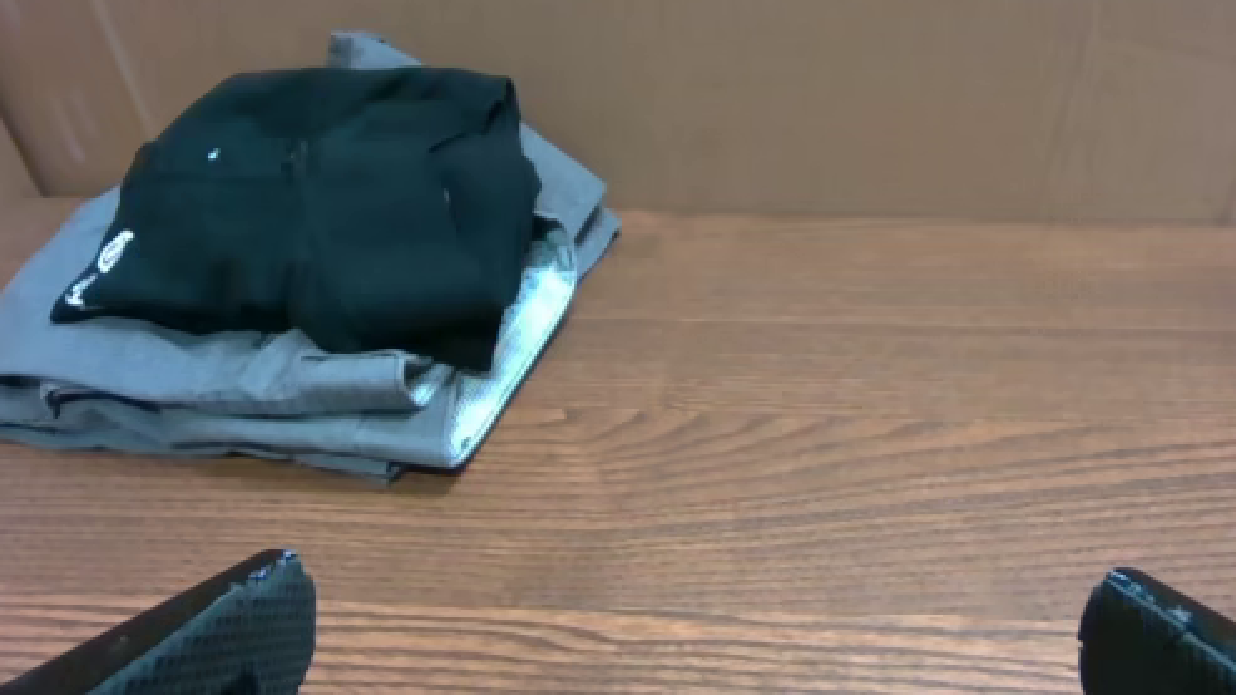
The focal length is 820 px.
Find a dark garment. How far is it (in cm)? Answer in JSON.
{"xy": [327, 209], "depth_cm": 37.6}
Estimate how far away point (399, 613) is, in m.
0.296
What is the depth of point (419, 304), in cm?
35.5
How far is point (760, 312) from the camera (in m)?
0.490
